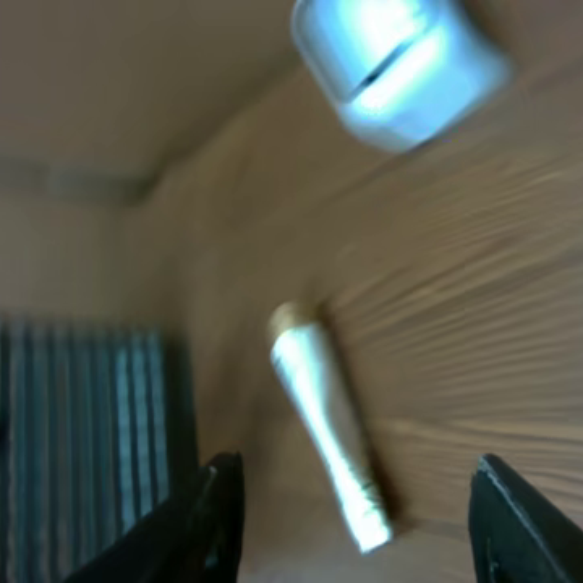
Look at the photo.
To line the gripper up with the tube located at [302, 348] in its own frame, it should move 2.0 inches to the left and 6.7 inches down.
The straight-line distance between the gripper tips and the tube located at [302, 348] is 14.7 inches.
